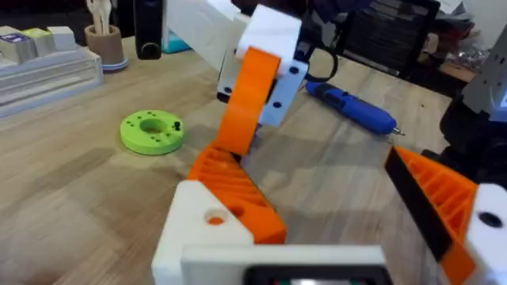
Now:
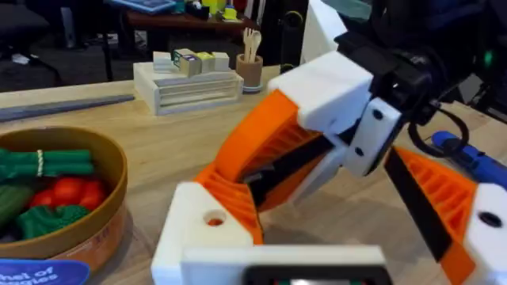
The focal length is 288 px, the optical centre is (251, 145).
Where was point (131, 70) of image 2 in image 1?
out of view
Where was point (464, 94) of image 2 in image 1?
[324, 40]
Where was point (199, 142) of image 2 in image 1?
[57, 145]
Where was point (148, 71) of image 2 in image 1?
out of view
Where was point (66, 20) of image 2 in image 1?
out of view
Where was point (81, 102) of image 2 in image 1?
out of view
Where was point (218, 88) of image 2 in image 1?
[68, 72]
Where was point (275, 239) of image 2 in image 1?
hidden
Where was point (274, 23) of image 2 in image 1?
out of view
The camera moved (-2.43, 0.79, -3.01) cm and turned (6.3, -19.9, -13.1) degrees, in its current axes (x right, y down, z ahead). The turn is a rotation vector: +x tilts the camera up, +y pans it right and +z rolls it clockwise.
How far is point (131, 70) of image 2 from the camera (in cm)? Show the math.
Match in image 1: out of view, so can't triangulate
Estimated depth ≈ 245.7 cm
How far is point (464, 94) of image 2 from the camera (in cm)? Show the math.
Match in image 1: (324, 40)
Lens distortion: small
With the camera's turn undone = (324, 40) rotated by (-6.3, 19.9, 13.1) degrees = (464, 93)
Disparity in y = 93 - 94 = -1 px, too small to triangulate
Estimated depth ≈ 217.3 cm
